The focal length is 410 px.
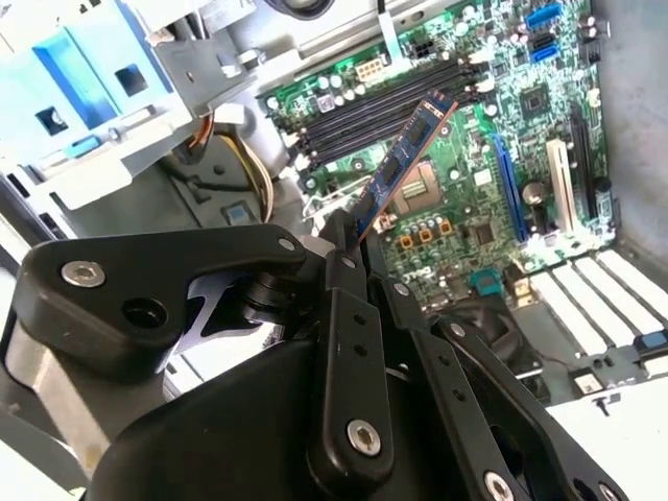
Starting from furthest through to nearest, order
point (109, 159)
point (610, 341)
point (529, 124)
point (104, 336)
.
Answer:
point (529, 124) > point (610, 341) > point (109, 159) > point (104, 336)

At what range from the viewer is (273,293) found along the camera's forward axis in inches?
4.24

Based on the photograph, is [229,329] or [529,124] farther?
[529,124]

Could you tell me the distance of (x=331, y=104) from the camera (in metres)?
0.318

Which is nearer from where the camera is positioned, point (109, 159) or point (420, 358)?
point (420, 358)

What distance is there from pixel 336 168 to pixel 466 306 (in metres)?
0.160

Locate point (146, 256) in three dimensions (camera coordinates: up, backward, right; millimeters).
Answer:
(-1, -81, -37)

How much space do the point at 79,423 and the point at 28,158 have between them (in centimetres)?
17.7

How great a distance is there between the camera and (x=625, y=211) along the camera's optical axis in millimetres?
354

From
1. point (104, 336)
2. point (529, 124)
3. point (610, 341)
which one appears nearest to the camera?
point (104, 336)

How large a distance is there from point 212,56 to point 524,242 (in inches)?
11.96

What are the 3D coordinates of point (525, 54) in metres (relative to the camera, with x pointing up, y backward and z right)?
(0.146, -0.306, 0.144)

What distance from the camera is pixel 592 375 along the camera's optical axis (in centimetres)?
27.5

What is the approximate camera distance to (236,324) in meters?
0.106

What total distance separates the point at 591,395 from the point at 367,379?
25.4 centimetres

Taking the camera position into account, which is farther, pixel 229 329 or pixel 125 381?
pixel 229 329

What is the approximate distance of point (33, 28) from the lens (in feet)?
0.567

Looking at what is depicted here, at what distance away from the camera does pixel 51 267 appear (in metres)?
0.068

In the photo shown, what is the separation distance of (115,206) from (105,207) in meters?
0.010

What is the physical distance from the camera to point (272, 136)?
0.346m

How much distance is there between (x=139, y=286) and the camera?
2.91 inches

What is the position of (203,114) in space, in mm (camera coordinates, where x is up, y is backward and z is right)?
(66, -201, -64)

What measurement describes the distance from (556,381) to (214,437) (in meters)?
0.287
